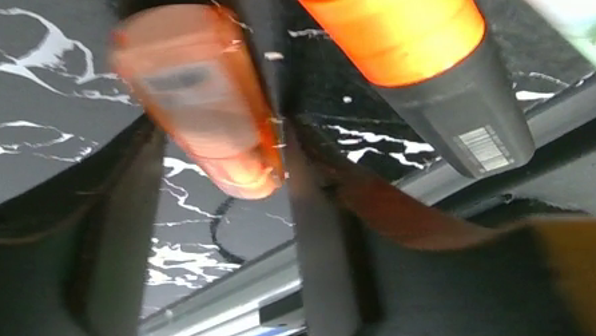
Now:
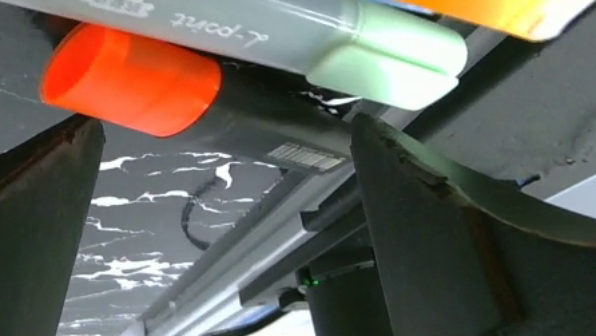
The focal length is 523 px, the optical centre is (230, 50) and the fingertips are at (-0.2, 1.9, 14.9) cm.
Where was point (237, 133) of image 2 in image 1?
[465, 98]
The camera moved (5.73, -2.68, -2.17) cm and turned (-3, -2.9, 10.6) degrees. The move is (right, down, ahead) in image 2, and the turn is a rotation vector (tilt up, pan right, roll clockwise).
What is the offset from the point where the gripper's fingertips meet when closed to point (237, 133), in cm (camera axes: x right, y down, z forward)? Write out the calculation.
Match in image 1: (465, 98)
Lens distortion: small
Without the rotation = (465, 98) rotated by (3, 2.9, -10.6) degrees = (500, 24)
Disparity in x = 500 − 237 = 263 px
Pixels from centre = 500 − 230 = 270 px
Depth = (focal length × move right − pixels from centre × move ahead) / disparity = (523 × 5.73 − 270 × (-2.17)) / 263 = (2996.79 − (-585.9)) / 263 = 3582.69 / 263 = 13.6 cm
Right of the camera = (x − centre x) × depth / focal length = (237 − 230) × 13.6 / 523 = 0.2 cm
Down from the camera = (y − centre y) × depth / focal length = (133 − 50) × 13.6 / 523 = 2.2 cm
Offset = (right, down, depth) − fingertips = (0.2, 2.2, 13.6) − (-0.2, 1.9, 14.9) = (0.4, 0.3, -1.3) cm
Would the fingertips close on that exact spot? yes
